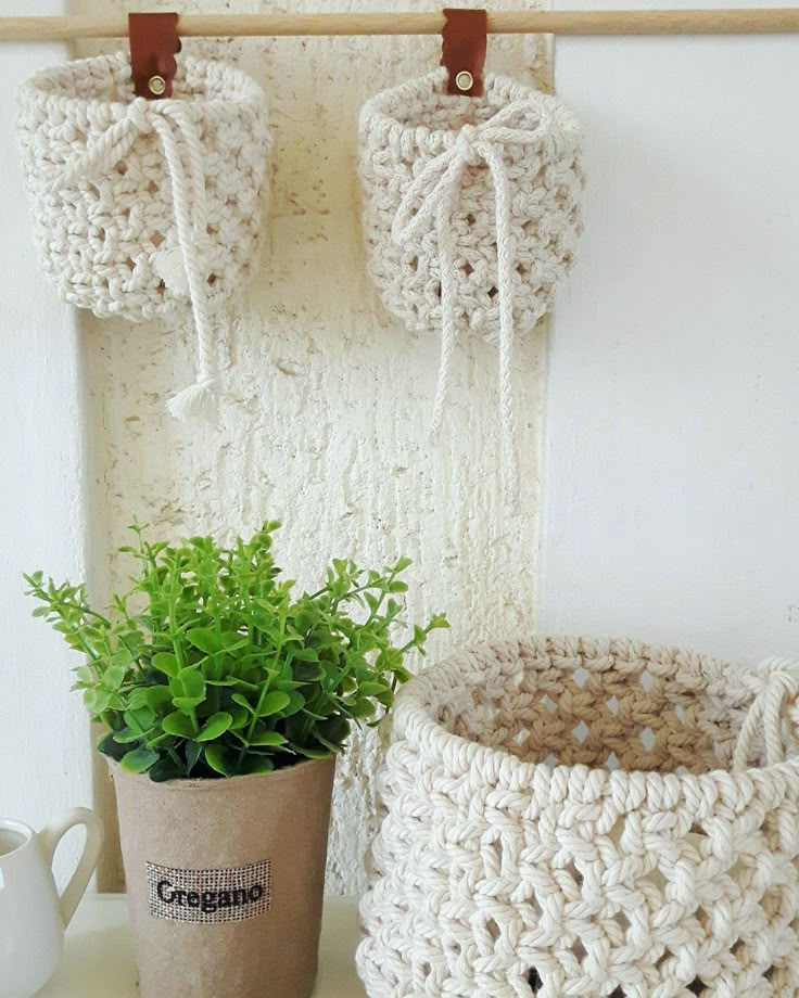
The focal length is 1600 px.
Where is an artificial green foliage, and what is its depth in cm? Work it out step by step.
Location: (233, 655)
Endpoints: (35, 613), (422, 652)
Size in pixels = √((422 − 35)² + (652 − 613)²) = 389 px
Actual size ≈ 18.4 cm
Depth = focal length × actual size ÷ size in pixels = 1600 × 18.4 ÷ 389 = 75.7 cm
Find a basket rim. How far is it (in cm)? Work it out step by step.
Location: (122, 107)
Endpoints: (20, 86), (263, 90)
Size in pixels = √((263 − 20)² + (90 − 86)²) = 243 px
Actual size ≈ 11.8 cm
Depth = focal length × actual size ÷ size in pixels = 1600 × 11.8 ÷ 243 = 77.7 cm
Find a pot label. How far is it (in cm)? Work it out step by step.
Location: (208, 893)
Endpoints: (148, 894), (270, 892)
Size in pixels = √((270 − 148)² + (894 − 892)²) = 122 px
Actual size ≈ 5.7 cm
Depth = focal length × actual size ÷ size in pixels = 1600 × 5.7 ÷ 122 = 74.8 cm
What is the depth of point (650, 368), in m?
0.860
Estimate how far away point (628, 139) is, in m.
0.840
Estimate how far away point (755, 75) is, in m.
0.833
